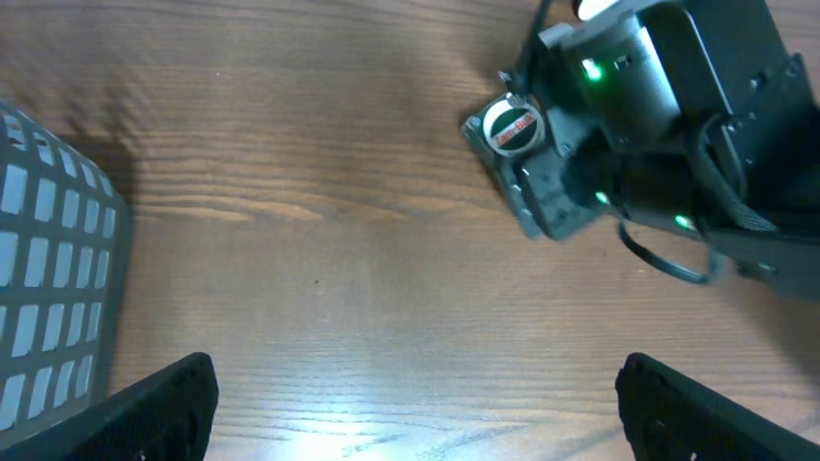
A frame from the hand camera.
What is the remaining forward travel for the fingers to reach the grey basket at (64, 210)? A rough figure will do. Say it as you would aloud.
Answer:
sixteen centimetres
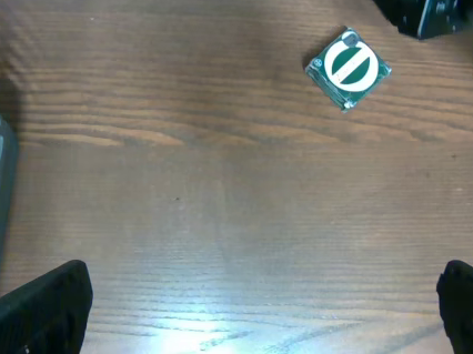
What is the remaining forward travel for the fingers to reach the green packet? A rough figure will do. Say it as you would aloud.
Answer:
thirty centimetres
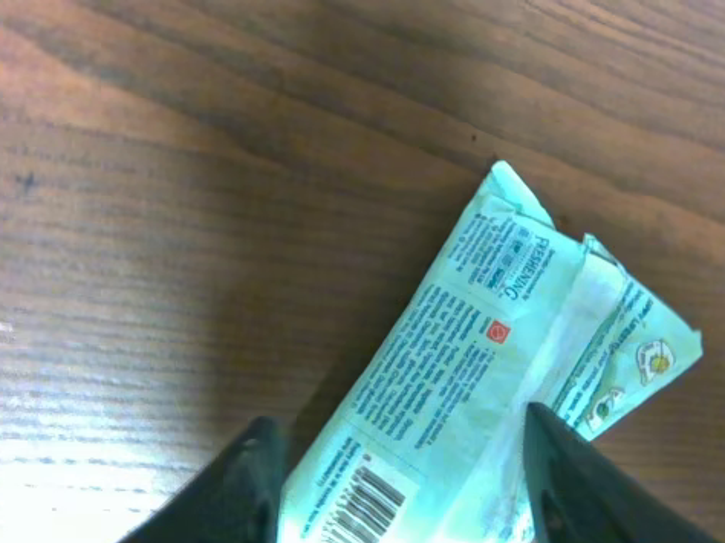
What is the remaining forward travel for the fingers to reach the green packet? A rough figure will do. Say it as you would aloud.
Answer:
four centimetres
